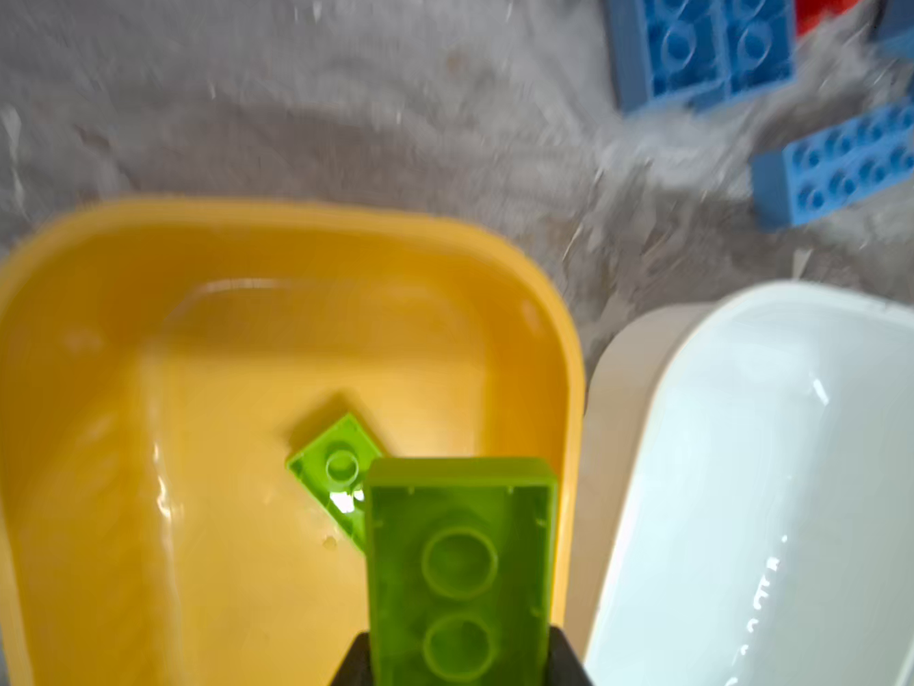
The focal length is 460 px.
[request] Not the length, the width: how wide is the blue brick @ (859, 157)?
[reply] roughly 3.1 cm
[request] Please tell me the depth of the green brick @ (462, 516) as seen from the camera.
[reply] roughly 7.5 cm
